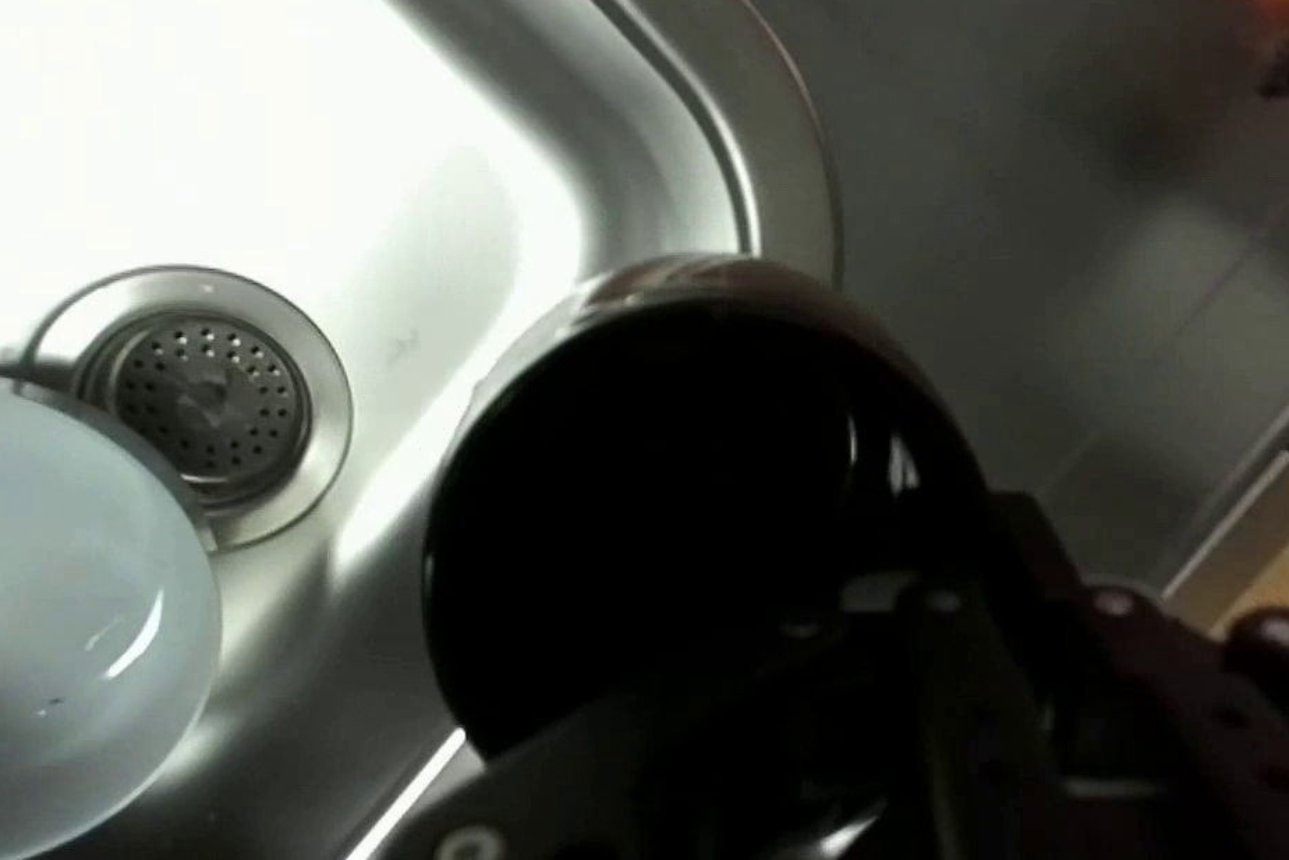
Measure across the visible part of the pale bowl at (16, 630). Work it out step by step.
Actual size ≈ 17.8 cm
Opposite edges: (42, 389), (42, 853)
Size in the image = 853 - 389 = 464 px
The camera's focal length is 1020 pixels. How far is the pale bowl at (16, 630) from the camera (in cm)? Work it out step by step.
Distance = focal length · actual size / size in the image = 1020 · 17.8 / 464 = 39.1 cm
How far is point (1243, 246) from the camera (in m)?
0.352
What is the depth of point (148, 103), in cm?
37.6
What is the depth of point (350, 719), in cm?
45.6
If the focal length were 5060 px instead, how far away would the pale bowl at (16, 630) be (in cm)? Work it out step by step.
Distance = focal length · actual size / size in the image = 5060 · 17.8 / 464 = 194.1 cm
